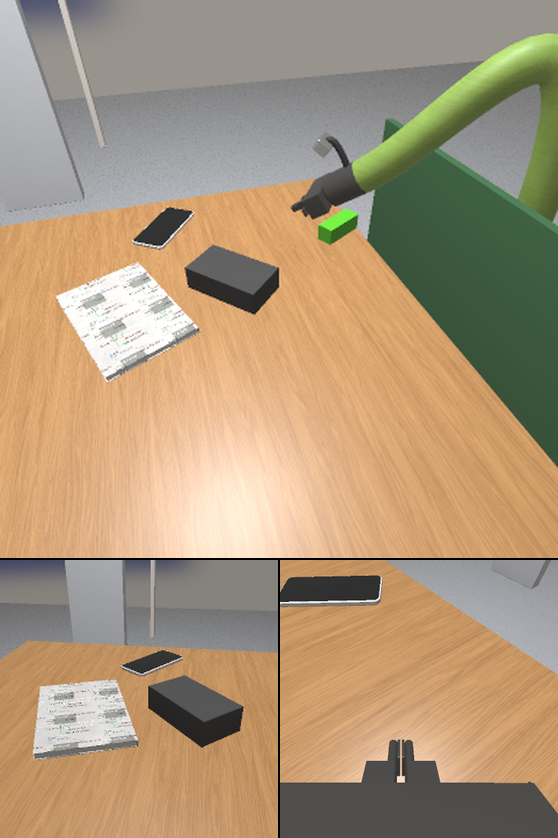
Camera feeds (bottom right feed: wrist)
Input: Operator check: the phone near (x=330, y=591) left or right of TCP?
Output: left
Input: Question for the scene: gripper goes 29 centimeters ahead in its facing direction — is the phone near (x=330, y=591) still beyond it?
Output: no
